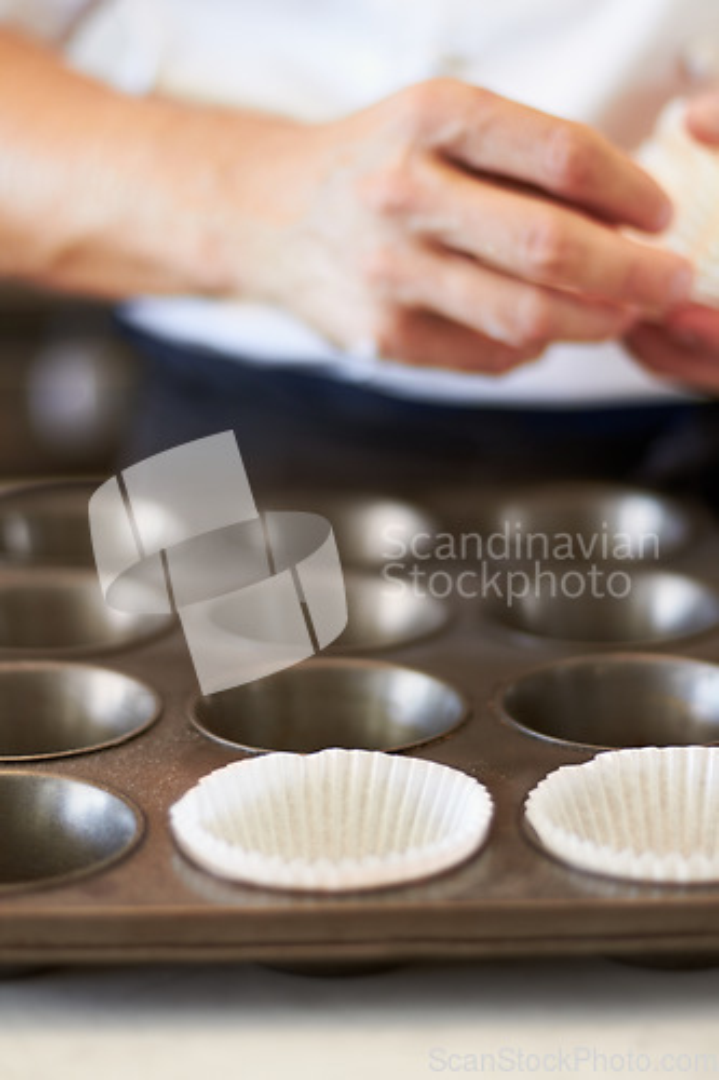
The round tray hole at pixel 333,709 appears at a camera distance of 57.2cm.
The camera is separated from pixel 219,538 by 68.2cm.
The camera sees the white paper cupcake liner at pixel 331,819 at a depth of 51.3cm.
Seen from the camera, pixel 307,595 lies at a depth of 63.2cm.
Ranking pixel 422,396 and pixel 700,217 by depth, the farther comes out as pixel 422,396.
